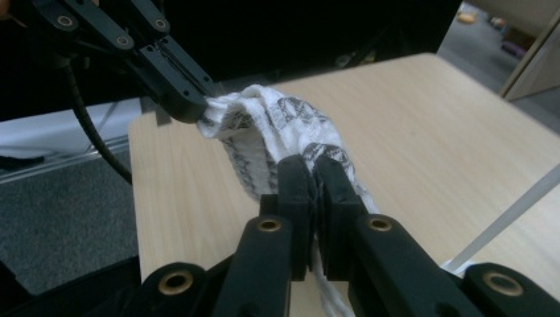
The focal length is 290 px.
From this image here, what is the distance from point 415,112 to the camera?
0.459 meters

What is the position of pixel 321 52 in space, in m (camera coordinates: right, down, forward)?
(0.201, -0.507, 1.369)

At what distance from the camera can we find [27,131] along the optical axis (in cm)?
125.0

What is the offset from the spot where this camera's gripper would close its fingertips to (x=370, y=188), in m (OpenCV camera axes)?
(0.105, 0.031, 0.246)

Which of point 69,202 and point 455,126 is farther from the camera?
point 69,202

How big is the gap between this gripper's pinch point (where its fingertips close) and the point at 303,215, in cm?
3.8

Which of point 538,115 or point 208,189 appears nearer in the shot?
point 208,189

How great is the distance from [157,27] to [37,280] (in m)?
1.105

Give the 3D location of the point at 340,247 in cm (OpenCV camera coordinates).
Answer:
(1.6, 2.4, 7.6)

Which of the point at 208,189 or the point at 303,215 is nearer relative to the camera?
the point at 303,215

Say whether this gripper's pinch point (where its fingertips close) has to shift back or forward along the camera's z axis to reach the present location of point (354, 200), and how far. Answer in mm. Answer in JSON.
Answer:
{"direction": "back", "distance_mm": 37}

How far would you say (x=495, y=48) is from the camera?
1.902m

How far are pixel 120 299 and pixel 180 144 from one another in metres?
0.219

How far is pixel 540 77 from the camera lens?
144.4 cm

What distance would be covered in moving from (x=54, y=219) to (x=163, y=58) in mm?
1188

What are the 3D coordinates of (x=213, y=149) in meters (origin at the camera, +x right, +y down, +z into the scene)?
(-0.091, -0.012, 0.396)

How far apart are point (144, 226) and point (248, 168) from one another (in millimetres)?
216

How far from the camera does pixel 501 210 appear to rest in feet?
1.115

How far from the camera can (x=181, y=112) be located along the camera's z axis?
0.145 meters

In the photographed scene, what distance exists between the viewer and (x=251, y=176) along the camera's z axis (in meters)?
0.166

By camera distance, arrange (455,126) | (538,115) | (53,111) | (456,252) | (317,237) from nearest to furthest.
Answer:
(317,237), (456,252), (455,126), (53,111), (538,115)

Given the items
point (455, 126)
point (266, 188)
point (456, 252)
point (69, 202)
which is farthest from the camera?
point (69, 202)

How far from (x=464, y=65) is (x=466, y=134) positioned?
5.495 feet

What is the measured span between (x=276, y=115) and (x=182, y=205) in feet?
0.854

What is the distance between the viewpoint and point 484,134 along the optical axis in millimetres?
430

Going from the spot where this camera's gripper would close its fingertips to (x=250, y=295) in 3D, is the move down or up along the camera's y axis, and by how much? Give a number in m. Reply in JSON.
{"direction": "down", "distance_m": 0.016}

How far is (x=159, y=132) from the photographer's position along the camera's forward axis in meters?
0.416
